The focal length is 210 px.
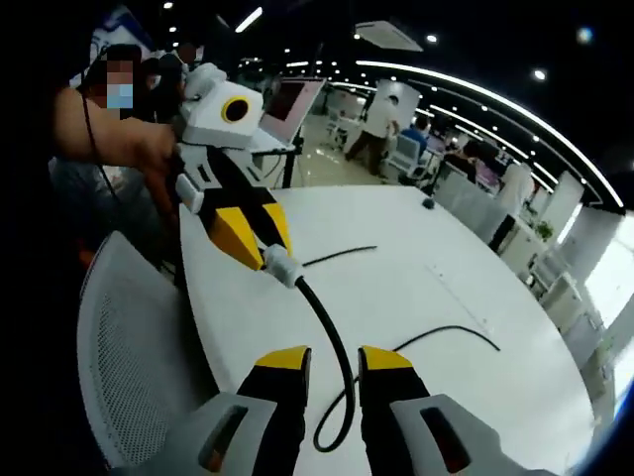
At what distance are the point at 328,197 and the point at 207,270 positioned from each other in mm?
485

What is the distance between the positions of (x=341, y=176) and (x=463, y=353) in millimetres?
3094

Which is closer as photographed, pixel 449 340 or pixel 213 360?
pixel 213 360

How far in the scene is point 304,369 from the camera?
79 millimetres

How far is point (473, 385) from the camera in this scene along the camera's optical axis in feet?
0.966

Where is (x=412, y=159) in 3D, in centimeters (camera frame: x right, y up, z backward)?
(120.7, 122.1, -258.0)

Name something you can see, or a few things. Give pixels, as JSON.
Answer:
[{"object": "grey mesh chair", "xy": [130, 377]}, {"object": "cable", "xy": [327, 328]}]

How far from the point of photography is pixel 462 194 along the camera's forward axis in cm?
103.4

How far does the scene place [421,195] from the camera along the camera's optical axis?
109.3 centimetres

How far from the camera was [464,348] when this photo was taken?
14.56 inches

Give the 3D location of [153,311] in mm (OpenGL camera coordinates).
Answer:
(-252, -95, -215)

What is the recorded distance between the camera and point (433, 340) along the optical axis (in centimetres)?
37.4

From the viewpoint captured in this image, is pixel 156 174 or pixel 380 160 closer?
pixel 156 174

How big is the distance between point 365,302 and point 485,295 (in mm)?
484

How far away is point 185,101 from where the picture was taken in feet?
0.423

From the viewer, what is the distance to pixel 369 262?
1.686 feet

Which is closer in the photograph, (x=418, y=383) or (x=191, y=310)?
(x=418, y=383)

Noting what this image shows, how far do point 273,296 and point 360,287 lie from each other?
0.185 meters
